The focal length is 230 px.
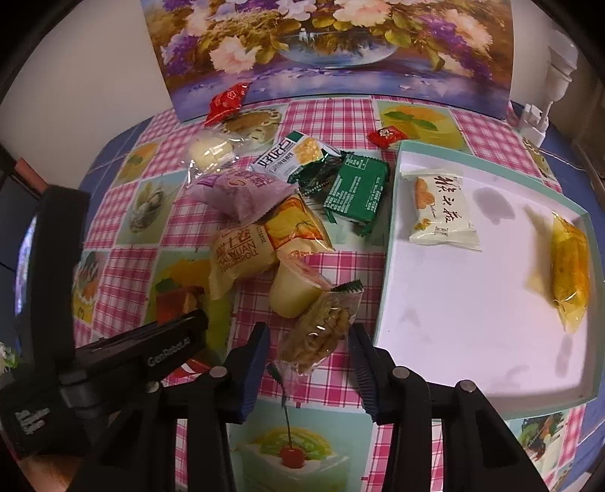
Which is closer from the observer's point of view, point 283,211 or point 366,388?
point 366,388

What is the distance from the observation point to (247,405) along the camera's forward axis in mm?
69

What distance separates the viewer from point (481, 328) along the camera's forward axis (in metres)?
0.144

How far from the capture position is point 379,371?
0.257 feet

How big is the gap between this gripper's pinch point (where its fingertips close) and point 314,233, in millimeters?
74

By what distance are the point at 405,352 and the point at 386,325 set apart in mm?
25

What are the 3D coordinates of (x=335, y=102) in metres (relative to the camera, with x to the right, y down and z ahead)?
(0.042, -0.237, 0.274)

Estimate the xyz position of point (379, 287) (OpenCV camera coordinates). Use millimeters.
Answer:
(58, 17, 176)

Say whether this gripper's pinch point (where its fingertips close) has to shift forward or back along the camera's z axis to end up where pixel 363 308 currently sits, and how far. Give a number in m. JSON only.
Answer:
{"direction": "forward", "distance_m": 0.044}

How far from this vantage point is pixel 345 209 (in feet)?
0.579

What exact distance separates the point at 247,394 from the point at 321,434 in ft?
0.372

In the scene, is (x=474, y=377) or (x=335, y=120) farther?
(x=335, y=120)

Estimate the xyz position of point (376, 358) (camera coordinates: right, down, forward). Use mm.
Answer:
(28, 37, 85)

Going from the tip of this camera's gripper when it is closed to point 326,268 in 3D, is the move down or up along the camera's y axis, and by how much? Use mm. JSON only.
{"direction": "up", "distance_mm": 34}

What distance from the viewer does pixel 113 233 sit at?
271mm

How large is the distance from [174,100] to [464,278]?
0.522 m

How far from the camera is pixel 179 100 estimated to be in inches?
12.01

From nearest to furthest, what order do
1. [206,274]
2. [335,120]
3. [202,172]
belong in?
[206,274] → [202,172] → [335,120]

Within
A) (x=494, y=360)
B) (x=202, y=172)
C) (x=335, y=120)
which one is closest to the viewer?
(x=494, y=360)

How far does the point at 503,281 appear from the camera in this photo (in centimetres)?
15.2

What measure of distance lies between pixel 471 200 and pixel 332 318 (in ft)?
0.620

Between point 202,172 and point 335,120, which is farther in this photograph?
point 335,120

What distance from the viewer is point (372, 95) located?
273 mm

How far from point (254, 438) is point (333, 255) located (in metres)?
0.168

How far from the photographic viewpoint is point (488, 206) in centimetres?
17.8

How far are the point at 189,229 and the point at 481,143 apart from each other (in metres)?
0.383

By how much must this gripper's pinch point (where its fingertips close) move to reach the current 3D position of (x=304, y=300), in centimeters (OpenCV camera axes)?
(-0.2, -1.4, 2.3)
